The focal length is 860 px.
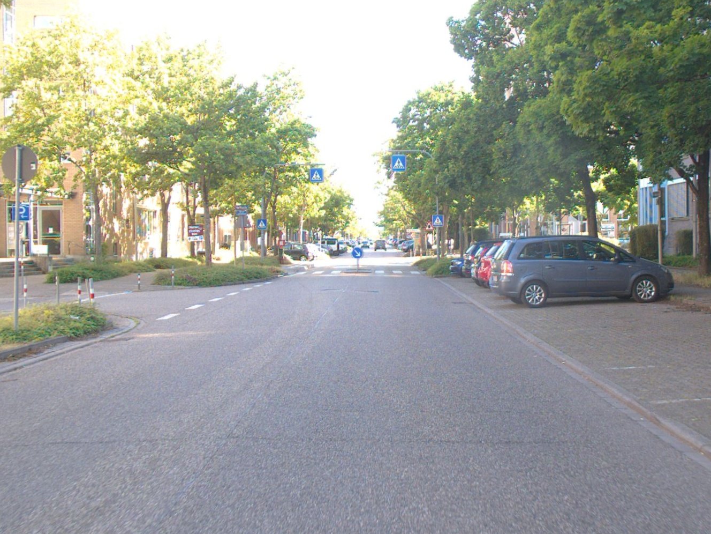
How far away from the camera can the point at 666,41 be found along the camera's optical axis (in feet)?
56.9

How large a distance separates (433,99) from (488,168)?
20517 mm

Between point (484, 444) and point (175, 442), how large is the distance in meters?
2.45

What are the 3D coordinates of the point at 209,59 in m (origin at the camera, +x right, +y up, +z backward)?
(-6.63, 8.98, -39.52)

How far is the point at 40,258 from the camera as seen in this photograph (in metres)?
44.2

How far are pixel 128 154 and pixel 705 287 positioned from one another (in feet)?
97.3

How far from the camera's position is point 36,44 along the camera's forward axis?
39.4 m

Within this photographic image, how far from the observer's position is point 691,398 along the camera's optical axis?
849 centimetres

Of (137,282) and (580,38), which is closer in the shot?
(580,38)

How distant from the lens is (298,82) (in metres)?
57.6

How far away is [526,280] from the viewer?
20128 millimetres

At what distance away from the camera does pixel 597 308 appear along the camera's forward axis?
62.6ft

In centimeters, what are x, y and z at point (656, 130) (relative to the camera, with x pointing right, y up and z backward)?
(776, 334, -2178)

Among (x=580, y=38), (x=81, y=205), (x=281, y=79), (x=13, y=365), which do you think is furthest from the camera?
(x=281, y=79)

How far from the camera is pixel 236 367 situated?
1135 centimetres

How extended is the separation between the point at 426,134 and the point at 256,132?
28.0m

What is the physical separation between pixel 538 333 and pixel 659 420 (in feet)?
23.3

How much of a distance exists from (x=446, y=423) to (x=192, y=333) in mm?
9814

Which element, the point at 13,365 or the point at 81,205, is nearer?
the point at 13,365

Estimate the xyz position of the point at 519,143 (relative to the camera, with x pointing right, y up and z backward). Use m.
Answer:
(6.18, 4.43, -32.16)

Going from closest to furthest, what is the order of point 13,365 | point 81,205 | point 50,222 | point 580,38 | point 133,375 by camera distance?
point 133,375 → point 13,365 → point 580,38 → point 81,205 → point 50,222

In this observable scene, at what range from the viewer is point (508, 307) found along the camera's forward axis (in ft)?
67.6

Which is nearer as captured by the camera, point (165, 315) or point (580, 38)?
point (580, 38)
